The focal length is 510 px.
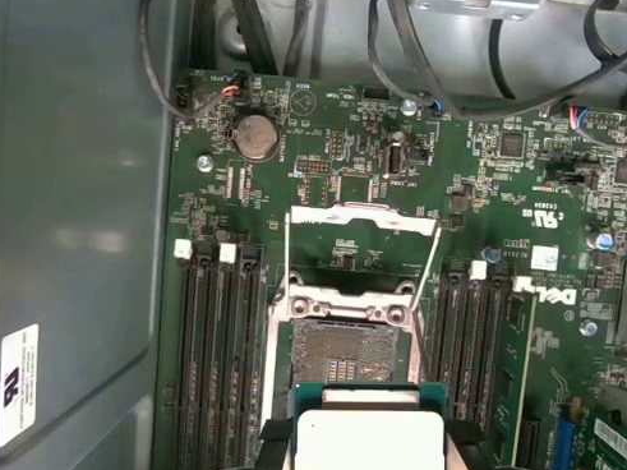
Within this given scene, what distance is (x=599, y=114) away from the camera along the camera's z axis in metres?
0.24

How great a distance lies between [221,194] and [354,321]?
8.9 centimetres

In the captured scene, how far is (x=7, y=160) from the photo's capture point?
0.424 ft

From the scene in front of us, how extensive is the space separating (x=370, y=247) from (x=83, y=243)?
0.13m

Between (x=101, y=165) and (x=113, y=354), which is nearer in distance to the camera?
(x=101, y=165)

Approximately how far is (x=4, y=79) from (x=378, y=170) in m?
0.16

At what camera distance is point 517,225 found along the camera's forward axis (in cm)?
24.3

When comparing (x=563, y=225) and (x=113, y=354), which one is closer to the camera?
(x=113, y=354)

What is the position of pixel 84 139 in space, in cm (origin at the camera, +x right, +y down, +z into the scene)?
(-7.4, -3.1, 16.9)

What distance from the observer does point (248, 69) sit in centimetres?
26.0

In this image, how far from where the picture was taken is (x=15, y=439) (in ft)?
0.47

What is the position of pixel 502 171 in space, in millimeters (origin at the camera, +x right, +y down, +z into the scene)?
(92, -31, 242)

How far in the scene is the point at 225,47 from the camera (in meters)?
0.26

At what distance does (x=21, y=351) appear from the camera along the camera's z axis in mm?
143

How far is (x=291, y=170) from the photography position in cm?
24.6

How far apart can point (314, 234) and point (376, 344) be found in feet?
0.20

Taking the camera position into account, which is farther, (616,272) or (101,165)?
(616,272)

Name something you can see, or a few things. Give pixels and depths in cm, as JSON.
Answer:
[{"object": "motherboard", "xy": [547, 187], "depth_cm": 24.1}, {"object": "socket", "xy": [345, 346], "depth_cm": 24.5}]
